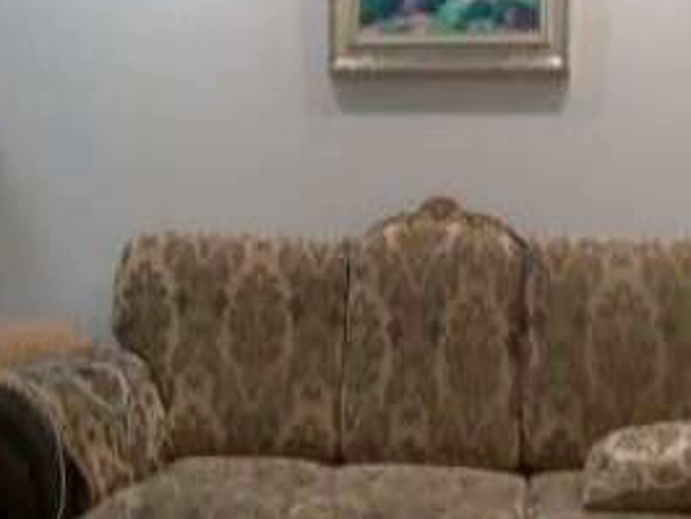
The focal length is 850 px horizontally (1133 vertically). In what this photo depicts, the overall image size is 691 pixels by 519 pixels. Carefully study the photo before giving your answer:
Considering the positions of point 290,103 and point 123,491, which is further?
point 290,103

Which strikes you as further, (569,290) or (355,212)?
(355,212)

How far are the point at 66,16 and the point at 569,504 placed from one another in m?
2.128

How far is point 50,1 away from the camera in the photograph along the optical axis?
3074 mm

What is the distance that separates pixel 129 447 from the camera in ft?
7.758

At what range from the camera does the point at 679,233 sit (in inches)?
103.98

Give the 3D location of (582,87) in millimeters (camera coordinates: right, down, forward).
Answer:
(773, -418, 2705)

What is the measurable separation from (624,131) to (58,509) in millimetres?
1852

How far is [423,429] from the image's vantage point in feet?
8.006

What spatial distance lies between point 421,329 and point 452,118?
23.61 inches

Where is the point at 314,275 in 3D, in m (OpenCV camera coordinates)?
(-0.087, 0.037, 2.603)

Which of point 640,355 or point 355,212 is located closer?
point 640,355

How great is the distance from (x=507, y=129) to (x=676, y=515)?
1.197m

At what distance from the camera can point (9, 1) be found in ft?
10.186

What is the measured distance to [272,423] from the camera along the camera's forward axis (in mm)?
2531

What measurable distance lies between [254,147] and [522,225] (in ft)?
3.033

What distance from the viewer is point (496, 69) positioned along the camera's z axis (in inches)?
107.90

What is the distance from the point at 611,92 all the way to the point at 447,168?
1.841 ft

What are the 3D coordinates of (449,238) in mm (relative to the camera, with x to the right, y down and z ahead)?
(320, -47, 2543)

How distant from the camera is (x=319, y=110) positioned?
9.467 ft

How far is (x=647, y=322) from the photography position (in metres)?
2.334

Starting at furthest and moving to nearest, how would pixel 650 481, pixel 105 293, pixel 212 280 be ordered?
pixel 105 293 → pixel 212 280 → pixel 650 481

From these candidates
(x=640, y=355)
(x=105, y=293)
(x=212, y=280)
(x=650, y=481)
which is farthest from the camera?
(x=105, y=293)
